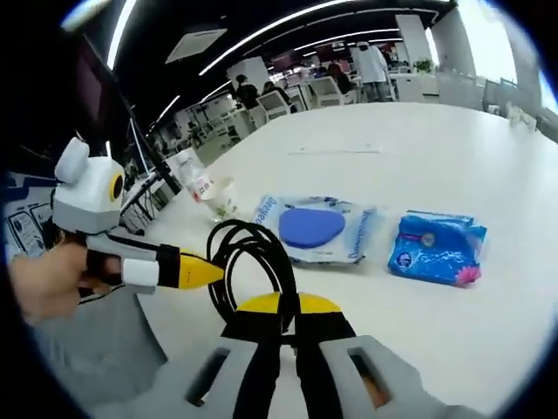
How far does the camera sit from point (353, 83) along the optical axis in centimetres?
214.8

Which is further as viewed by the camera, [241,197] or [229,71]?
[229,71]

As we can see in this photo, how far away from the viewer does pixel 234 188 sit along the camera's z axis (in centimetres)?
34.1

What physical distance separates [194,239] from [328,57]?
135.31 inches

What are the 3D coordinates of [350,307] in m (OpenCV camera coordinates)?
(0.071, 0.105, 0.176)

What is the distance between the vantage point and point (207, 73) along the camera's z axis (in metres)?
4.09

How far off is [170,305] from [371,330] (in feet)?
1.07

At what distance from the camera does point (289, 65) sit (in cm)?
259.9

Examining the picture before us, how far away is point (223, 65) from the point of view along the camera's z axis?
407.4cm

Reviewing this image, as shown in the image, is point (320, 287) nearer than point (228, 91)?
Yes

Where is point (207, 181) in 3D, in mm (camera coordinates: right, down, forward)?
(-166, -67, 359)

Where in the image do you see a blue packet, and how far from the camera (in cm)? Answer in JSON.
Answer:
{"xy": [436, 247], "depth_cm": 16.8}

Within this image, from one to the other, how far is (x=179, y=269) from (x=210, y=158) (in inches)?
176.47

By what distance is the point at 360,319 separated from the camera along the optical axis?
16.2cm

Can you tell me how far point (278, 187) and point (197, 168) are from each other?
0.608 feet

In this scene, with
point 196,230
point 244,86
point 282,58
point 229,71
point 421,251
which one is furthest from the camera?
point 229,71

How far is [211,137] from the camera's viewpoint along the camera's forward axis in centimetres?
472.8

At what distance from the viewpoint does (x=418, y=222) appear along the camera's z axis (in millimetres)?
177
